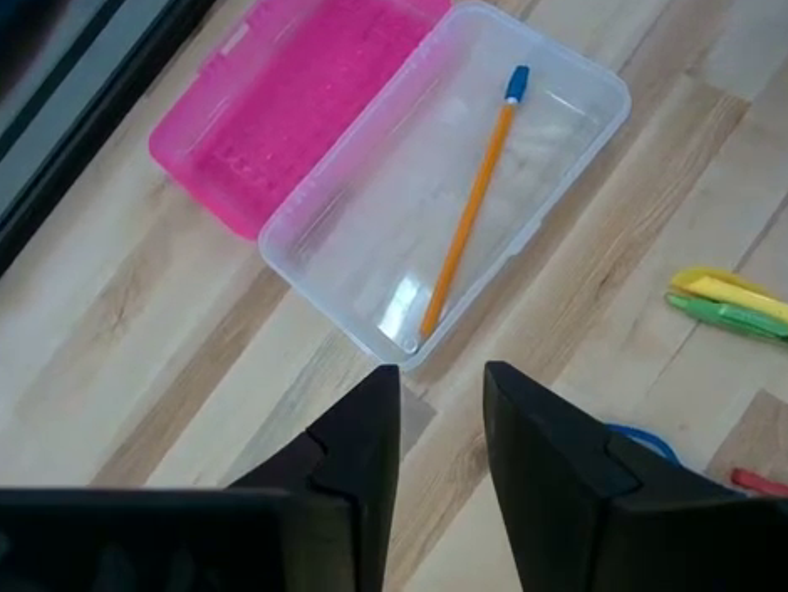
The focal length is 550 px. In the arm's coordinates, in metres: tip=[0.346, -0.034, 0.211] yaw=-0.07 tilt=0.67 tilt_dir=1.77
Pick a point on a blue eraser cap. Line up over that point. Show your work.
Blue eraser cap: at (518, 81)
Going straight down, the gripper lands at: (493, 436)
Error right in the picture ~ 0.029 m
Error up in the picture ~ 0.224 m
Picture right, in the arm's axes = (cos(yaw), sin(yaw)) = (cos(-0.07), sin(-0.07)) = (0.998, -0.070)
Picture up, in the arm's axes = (-sin(yaw), cos(yaw)) = (0.070, 0.998)
Move = error right * picture right + error up * picture up = 0.029 * (0.998, -0.070) + 0.224 * (0.070, 0.998) = (0.045, 0.222) m
Goal = tip + move = (0.346, -0.034) + (0.045, 0.222) = (0.391, 0.188) m
Length of the move = sqrt(0.045**2 + 0.222**2) = 0.227 m
Lined up before the move (within 0.02 m)? 0.227 >= 0.02, so no
